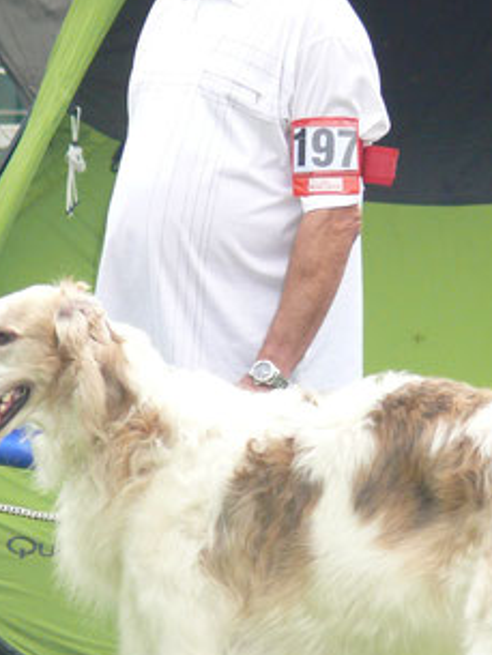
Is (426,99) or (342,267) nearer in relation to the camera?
(342,267)

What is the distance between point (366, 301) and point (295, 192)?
597 centimetres

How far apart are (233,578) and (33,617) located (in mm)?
4788

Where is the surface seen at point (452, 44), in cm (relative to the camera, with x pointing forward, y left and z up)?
(1445, -71, 98)

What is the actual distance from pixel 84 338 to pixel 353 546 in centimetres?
72

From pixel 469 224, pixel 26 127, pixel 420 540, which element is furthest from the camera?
pixel 469 224

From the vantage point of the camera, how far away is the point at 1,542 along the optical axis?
1258 centimetres

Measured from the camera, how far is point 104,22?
11948 mm

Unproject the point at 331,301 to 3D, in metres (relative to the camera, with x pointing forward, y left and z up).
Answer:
(8.49, -0.17, 0.05)

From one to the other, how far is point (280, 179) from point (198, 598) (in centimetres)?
100

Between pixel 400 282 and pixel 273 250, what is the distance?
232 inches

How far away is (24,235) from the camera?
42.3ft

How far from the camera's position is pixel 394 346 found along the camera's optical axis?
14375 millimetres

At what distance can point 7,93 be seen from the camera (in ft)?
137

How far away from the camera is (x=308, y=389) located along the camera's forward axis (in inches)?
325

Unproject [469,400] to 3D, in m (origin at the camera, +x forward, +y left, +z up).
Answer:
(7.58, -0.41, -0.13)

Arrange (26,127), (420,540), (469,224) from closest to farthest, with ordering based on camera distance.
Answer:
(420,540) → (26,127) → (469,224)

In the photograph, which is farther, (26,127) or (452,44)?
(452,44)

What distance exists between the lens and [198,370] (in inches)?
336

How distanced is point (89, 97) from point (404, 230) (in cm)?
160

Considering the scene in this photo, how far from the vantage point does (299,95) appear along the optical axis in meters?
8.34

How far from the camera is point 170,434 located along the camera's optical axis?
7999 millimetres

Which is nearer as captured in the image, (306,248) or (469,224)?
(306,248)
